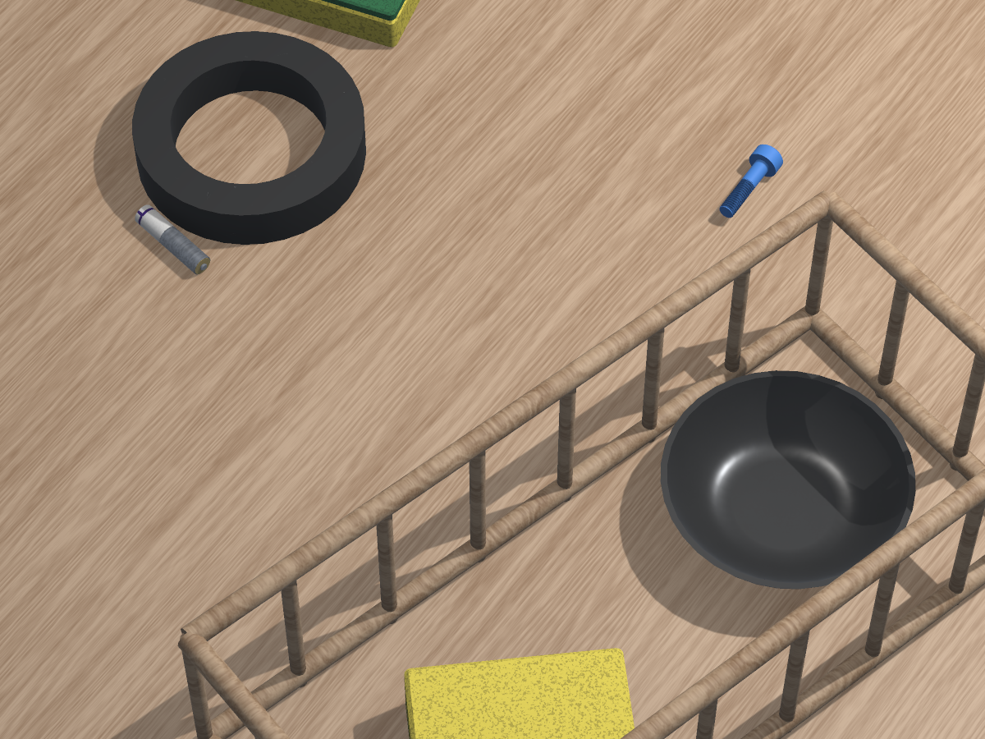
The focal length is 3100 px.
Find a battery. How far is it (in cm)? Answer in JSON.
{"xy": [172, 239], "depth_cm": 148.8}
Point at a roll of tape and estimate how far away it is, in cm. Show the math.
Pixel: (261, 201)
Edge pixels: (133, 144), (364, 131)
Size in pixels = √((364 - 133)² + (144 - 131)²) = 231 px
Actual size ≈ 11.2 cm
Distance from the camera = focal length · actual size / size in pixels = 3100 · 11.2 / 231 = 150.3 cm
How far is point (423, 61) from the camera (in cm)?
156.1
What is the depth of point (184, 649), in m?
1.26
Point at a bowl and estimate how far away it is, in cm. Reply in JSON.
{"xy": [786, 478], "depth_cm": 142.2}
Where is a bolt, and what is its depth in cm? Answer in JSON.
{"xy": [760, 168], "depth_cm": 151.0}
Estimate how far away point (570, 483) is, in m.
1.41
